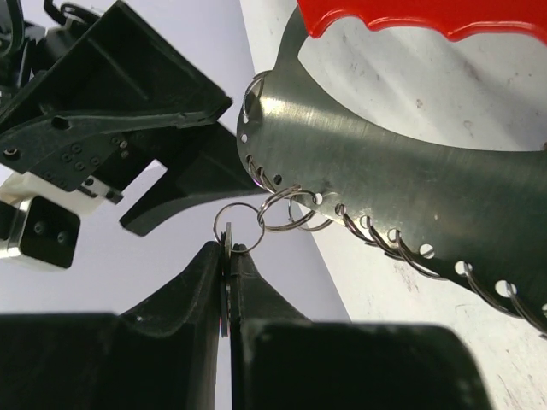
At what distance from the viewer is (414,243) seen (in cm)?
12.0

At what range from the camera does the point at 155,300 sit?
87 mm

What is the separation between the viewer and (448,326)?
25.9cm

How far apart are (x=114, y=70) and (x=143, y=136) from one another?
0.209ft

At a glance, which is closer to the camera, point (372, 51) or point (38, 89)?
point (38, 89)

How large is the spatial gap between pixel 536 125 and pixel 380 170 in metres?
0.06

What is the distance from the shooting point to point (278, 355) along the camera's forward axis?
1.21 inches

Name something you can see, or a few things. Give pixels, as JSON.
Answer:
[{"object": "thin silvery key", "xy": [229, 238]}]

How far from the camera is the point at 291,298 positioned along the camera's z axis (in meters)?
0.69

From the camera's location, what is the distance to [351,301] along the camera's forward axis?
1.886ft

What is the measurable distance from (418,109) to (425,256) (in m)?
0.11

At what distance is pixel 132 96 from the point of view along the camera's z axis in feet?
0.53

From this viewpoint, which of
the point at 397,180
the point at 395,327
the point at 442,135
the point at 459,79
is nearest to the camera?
the point at 395,327

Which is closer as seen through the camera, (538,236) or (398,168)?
(538,236)

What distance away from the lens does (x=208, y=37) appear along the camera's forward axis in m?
0.70

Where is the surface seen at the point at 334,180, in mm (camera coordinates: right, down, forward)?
(22, -9, 137)

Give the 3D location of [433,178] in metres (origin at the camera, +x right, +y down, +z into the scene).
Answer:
(0.049, -0.008, 0.119)

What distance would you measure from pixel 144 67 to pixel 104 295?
2.173ft
